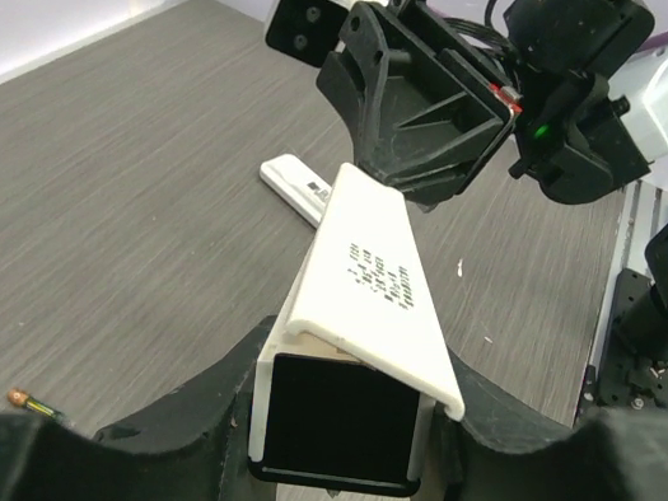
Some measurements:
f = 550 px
I want the depth gap: how far behind point (537, 3) is point (606, 279)? (Unit: centimeters)
by 31.1 cm
Depth to point (381, 471), please. (Unit: centimeters)
It's 8.8 cm away.
Please tell me the depth of point (102, 232) as seen from the camera. (Unit: centimeters)
Its depth is about 52.3 cm.
From this vantage point, how far off is point (374, 109)? (Unit: centimeters)
Point (374, 109) sits about 23.7 cm away.
please estimate depth for point (529, 230)
(Unit: centimeters)
Depth: 64.7 cm.
How far from the camera would you say point (374, 321) is? (Unit: centimeters)
10.0 cm, roughly.
